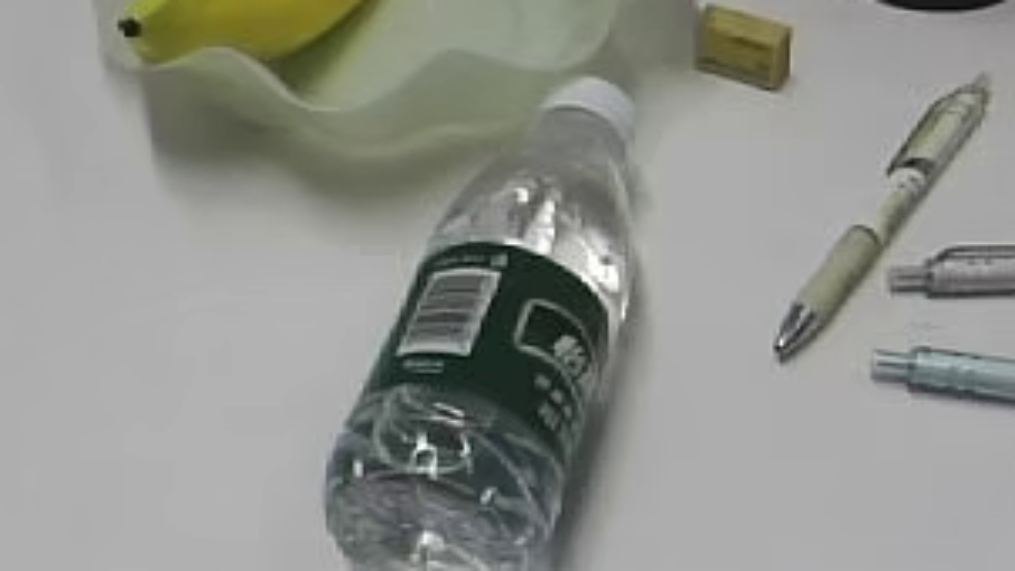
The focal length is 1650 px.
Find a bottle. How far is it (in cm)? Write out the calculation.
Position in the image: (485, 357)
Endpoints: (402, 311), (610, 379)
Size in the image = √((610 − 402)² + (379 − 311)²) = 219 px
True size ≈ 5.9 cm
Depth = focal length × true size / size in the image = 1650 × 5.9 / 219 = 44.5 cm
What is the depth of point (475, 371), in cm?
41.3
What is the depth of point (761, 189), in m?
0.54
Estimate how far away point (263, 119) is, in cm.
55.1
